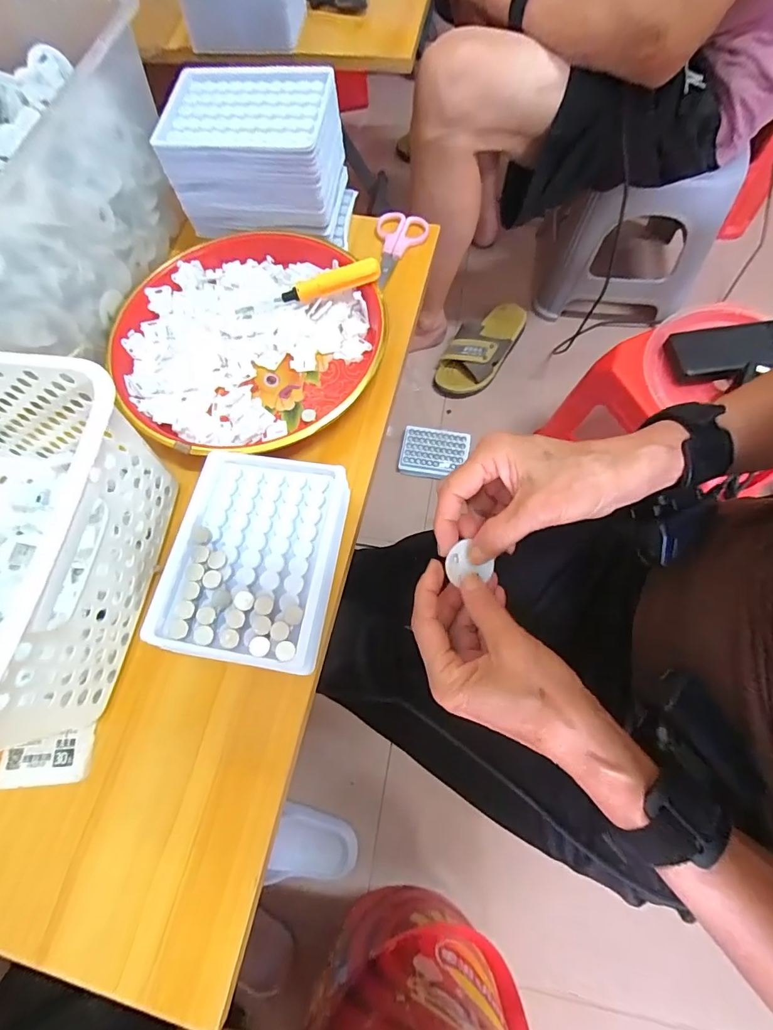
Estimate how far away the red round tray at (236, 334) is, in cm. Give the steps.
Edge pixels: (107, 343), (382, 343)
Actual span ≈ 23.0 cm
Span in pixels = 382 - 107 = 275 px
Focal length ≈ 440 px
Distance = focal length × actual span / span in pixels = 440 × 23.0 / 275 = 36.8 cm
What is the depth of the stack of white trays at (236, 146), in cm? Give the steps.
Edge pixels: (152, 148), (344, 148)
Actual span ≈ 16.8 cm
Span in pixels = 344 - 152 = 192 px
Distance = focal length × actual span / span in pixels = 440 × 16.8 / 192 = 38.5 cm
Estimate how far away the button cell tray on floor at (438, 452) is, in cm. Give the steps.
Edge pixels: (400, 448), (468, 457)
Actual span ≈ 13.8 cm
Span in pixels = √((468 - 400)² + (457 - 448)²) = 69 px
Distance = focal length × actual span / span in pixels = 440 × 13.8 / 69 = 88.0 cm
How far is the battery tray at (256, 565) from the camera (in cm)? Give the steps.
Edge pixels: (267, 458), (225, 662)
Actual span ≈ 13.8 cm
Span in pixels = √((267 - 225)² + (662 - 458)²) = 208 px
Distance = focal length × actual span / span in pixels = 440 × 13.8 / 208 = 29.2 cm
